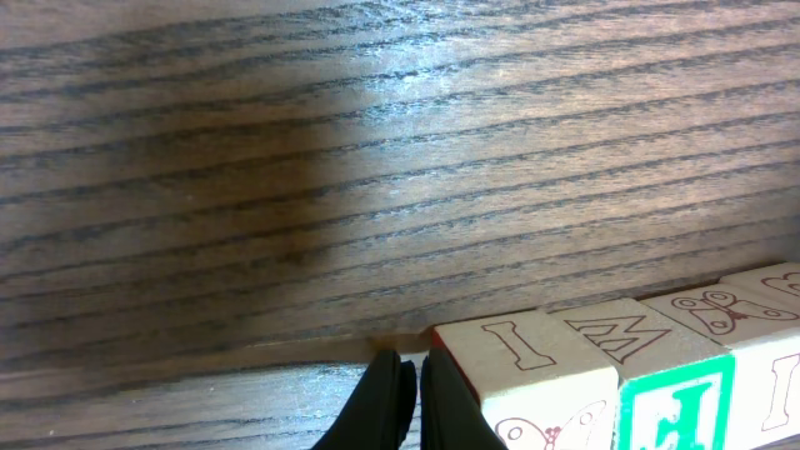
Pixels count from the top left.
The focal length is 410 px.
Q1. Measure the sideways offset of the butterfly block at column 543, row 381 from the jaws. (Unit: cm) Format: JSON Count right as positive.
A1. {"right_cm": 2.9}

